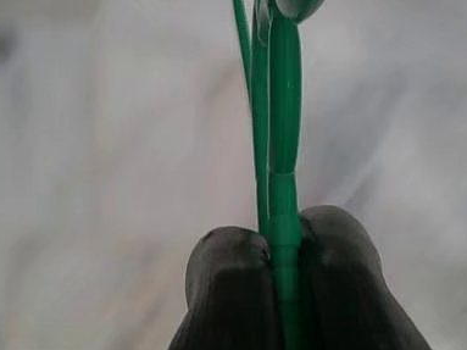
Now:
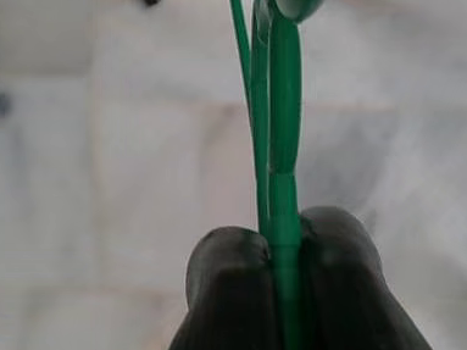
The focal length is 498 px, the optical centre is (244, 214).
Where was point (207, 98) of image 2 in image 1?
[208, 49]
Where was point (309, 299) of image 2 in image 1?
on the gripper
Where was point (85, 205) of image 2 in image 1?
[83, 152]
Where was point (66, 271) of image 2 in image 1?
[61, 216]
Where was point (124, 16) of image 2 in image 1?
out of view
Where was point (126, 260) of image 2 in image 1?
[120, 207]
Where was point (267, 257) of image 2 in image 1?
on the gripper
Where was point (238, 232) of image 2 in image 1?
on the gripper
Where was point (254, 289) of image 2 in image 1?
on the gripper
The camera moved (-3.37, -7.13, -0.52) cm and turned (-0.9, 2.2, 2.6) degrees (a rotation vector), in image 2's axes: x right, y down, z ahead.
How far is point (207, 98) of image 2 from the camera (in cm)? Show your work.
Same point in image 1: (208, 49)
Lens distortion: small
Without the rotation = (208, 49) rotated by (0.9, -2.2, -2.6) degrees = (181, 42)
Parallax in y = 42 - 98 = -56 px
Pixels from centre = 42 - 214 = -172 px
Depth = (focal length * move down - pixels from centre * move ahead) / parallax = (498 * (-7.13) - (-172) * (-0.52)) / (-56) = (-3550.74 - 89.44) / (-56) = -3640.18 / (-56) = 65.0 cm
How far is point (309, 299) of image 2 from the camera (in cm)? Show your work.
Same point in image 1: it moves with the camera, so can't triangulate
Depth by eye ≈ 7.1 cm
